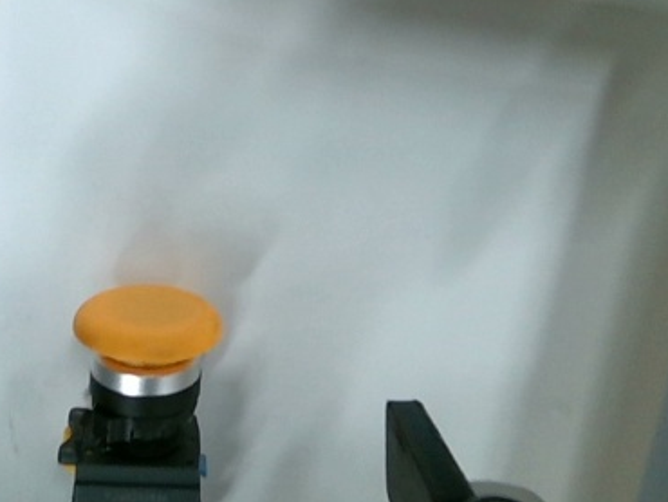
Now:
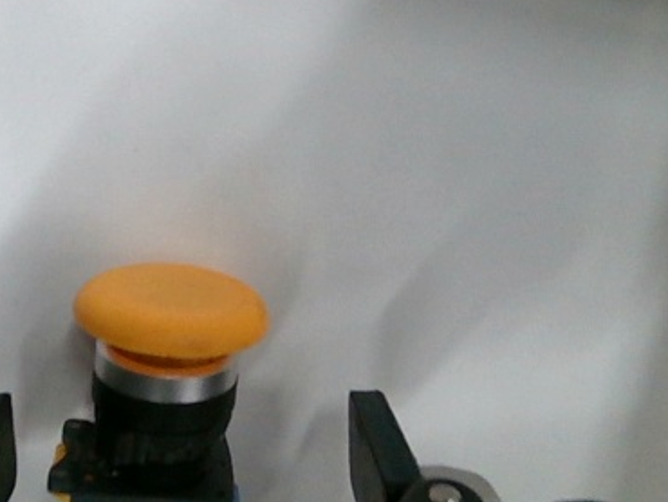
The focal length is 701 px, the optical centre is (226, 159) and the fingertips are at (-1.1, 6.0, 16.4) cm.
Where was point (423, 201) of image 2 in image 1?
[349, 221]
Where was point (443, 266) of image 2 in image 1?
[367, 271]
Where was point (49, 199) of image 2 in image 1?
[54, 236]
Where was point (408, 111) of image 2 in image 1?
[334, 153]
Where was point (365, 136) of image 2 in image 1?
[300, 175]
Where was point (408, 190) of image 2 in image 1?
[337, 214]
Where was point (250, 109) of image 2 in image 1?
[207, 160]
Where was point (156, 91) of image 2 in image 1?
[132, 150]
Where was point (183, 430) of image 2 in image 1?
[159, 415]
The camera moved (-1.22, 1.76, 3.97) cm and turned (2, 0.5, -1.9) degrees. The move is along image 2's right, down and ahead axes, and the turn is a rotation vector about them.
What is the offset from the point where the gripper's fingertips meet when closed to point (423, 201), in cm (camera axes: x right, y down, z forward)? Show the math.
Match in image 1: (349, 221)
Lens distortion: small
With the camera's turn undone = (349, 221) rotated by (-2, -0.5, 1.9) degrees = (341, 250)
Shift in x = 341 - 423 = -82 px
Pixels from centre = 341 - 226 = 115 px
Depth = (focal length * move right - pixels from centre * move ahead) / shift = (701 * (-1.22) - 115 * 3.97) / (-82) = (-855.22 - 456.55) / (-82) = -1311.77 / (-82) = 16.0 cm
Right of the camera = (x - centre x) * depth / focal length = (423 - 226) * 16.0 / 701 = 4.5 cm
Down from the camera = (y - centre y) * depth / focal length = (201 - 159) * 16.0 / 701 = 1.0 cm
Offset = (right, down, depth) - fingertips = (4.5, 1.0, 16.0) - (-1.1, 6.0, 16.4) = (5.6, -5.0, -0.4) cm
Would closing now pinch that exact spot? no
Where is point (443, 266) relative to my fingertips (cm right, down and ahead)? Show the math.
Match in image 1: (367, 271)
Lens distortion: small
With the camera's turn undone = (367, 271) rotated by (-2, -0.5, 1.9) degrees = (357, 301)
Shift in x = 357 - 443 = -86 px
Pixels from centre = 357 - 226 = 131 px
Depth = (focal length * move right - pixels from centre * move ahead) / shift = (701 * (-1.22) - 131 * 3.97) / (-86) = (-855.22 - 520.07) / (-86) = -1375.29 / (-86) = 16.0 cm
Right of the camera = (x - centre x) * depth / focal length = (443 - 226) * 16.0 / 701 = 5.0 cm
Down from the camera = (y - centre y) * depth / focal length = (266 - 159) * 16.0 / 701 = 2.4 cm
Offset = (right, down, depth) - fingertips = (5.0, 2.4, 16.0) - (-1.1, 6.0, 16.4) = (6.1, -3.6, -0.4) cm
Would closing now pinch that exact spot? no
